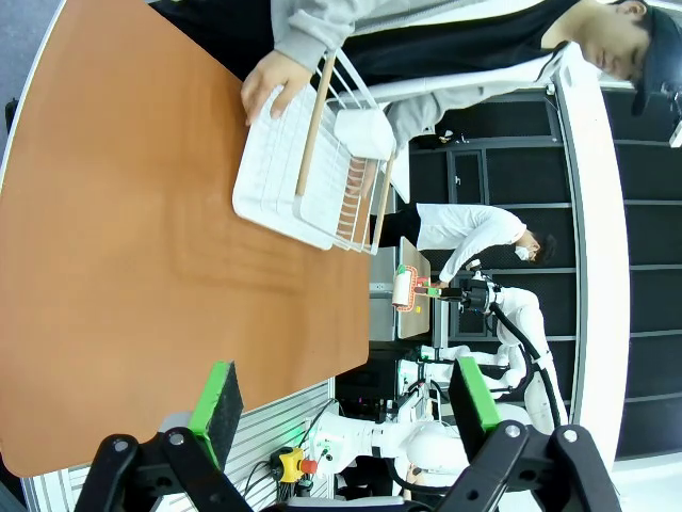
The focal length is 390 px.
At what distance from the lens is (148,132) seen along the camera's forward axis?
1.476 feet

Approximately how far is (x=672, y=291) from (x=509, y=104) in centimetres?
264.0

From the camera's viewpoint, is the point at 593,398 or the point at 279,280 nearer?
the point at 279,280

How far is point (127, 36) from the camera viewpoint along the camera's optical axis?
1.281 feet

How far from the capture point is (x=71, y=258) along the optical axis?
0.35 metres

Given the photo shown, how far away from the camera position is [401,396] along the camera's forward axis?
218.2cm

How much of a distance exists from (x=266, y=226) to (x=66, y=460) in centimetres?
53.5

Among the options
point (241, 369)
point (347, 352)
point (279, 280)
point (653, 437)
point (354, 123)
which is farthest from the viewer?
point (653, 437)

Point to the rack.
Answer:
(309,161)

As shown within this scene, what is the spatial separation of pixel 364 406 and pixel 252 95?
2126 mm

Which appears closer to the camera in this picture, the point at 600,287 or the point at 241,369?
the point at 241,369

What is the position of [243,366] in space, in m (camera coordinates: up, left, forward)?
(-0.183, 0.170, 0.644)

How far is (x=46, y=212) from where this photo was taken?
314mm

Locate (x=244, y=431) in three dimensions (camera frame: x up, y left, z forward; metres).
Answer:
(-0.380, 0.216, 0.792)

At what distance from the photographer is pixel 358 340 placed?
1231mm

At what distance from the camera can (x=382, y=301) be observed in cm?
223.9

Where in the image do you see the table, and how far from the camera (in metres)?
[128, 245], 0.425 metres

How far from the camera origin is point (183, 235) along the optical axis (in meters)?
0.52

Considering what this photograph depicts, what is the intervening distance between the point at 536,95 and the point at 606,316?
2442mm
